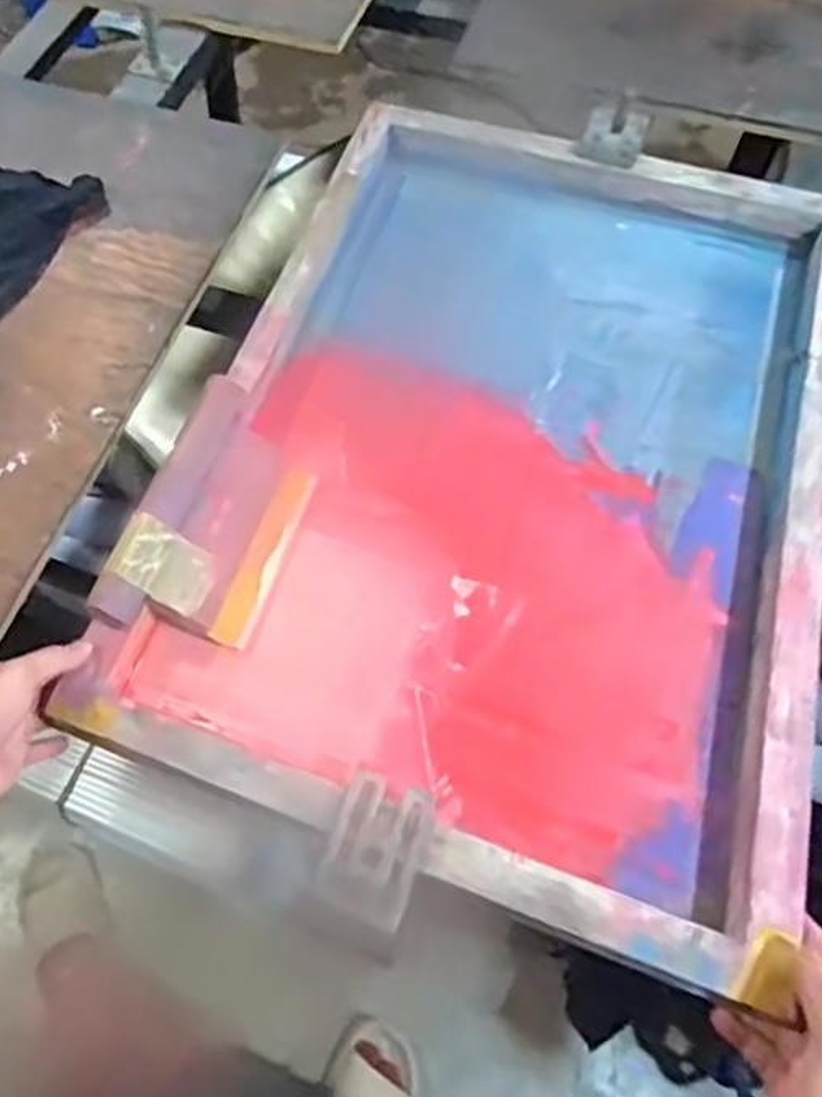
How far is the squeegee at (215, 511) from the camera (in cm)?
66.4
